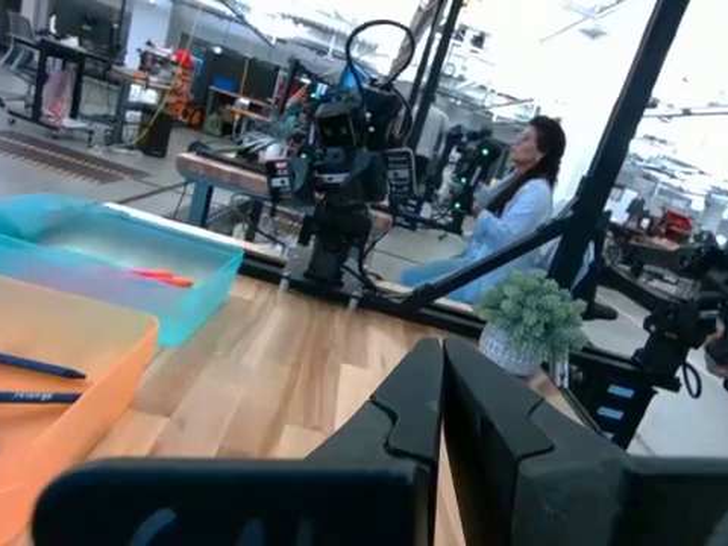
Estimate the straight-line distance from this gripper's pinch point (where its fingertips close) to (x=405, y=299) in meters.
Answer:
0.68

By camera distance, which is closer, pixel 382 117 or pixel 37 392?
pixel 37 392

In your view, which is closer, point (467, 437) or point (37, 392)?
point (467, 437)

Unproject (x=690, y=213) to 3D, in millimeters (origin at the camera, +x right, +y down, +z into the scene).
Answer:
(3000, -552, 4258)

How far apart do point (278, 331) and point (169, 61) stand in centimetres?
472.6

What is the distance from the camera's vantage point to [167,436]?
384 millimetres

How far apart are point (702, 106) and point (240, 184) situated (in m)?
4.23

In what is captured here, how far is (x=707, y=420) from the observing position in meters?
3.24

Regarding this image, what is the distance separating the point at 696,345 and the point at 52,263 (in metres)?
0.93

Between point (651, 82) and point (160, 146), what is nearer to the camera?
point (651, 82)

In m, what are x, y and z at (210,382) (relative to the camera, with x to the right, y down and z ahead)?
(-0.142, 0.102, 0.469)

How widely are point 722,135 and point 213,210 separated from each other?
437.1 centimetres

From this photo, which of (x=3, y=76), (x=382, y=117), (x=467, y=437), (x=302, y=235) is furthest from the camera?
(x=3, y=76)

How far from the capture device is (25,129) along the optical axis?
4571mm

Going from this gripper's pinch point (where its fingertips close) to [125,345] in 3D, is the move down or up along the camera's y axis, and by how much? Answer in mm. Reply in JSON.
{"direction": "down", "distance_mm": 39}

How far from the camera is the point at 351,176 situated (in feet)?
1.84

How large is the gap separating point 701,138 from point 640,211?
0.79 metres

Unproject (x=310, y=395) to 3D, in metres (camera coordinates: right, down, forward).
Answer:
(-0.053, 0.122, 0.496)

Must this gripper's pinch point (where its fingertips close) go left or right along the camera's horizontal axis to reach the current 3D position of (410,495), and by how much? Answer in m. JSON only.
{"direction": "left", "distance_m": 0.016}

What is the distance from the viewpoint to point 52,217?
0.66 m

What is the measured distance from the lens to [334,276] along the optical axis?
0.77 meters

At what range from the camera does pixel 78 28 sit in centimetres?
457.9

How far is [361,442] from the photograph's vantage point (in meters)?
0.06

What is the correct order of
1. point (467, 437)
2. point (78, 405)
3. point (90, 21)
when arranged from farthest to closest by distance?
point (90, 21) > point (78, 405) > point (467, 437)

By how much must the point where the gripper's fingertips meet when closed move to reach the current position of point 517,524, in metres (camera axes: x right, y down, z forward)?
(0.001, 0.012, -0.048)

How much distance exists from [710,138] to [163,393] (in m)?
5.05

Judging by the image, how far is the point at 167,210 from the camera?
374.1 centimetres
